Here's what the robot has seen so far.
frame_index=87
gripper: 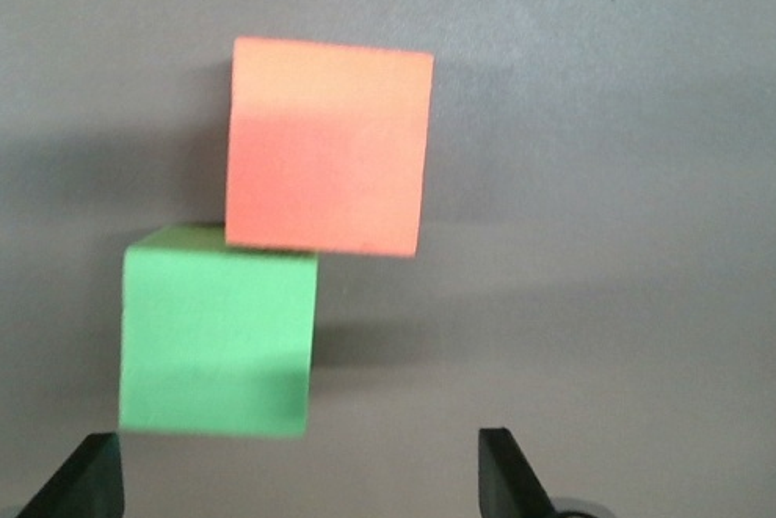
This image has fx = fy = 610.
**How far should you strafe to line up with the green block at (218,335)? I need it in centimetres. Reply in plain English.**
3 cm to the left, more or less.

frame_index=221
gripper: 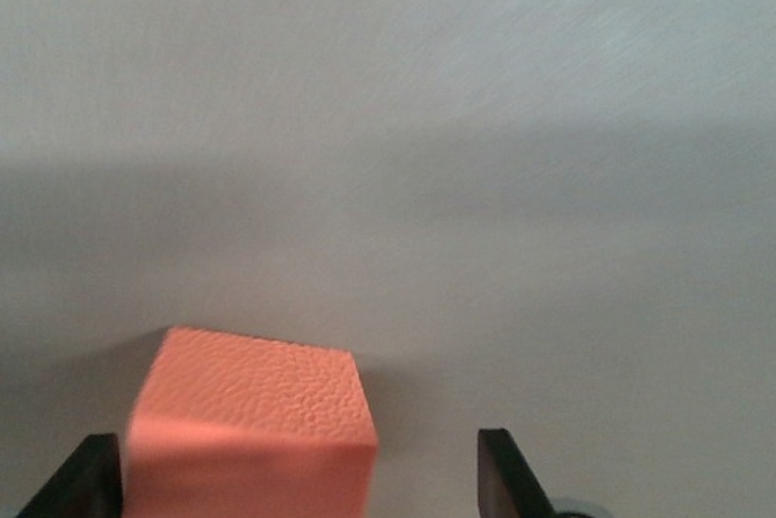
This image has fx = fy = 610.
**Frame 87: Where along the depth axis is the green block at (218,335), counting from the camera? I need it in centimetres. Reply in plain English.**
I'd say 19 cm.

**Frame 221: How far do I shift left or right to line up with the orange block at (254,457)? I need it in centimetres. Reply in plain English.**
Roughly 1 cm to the left.

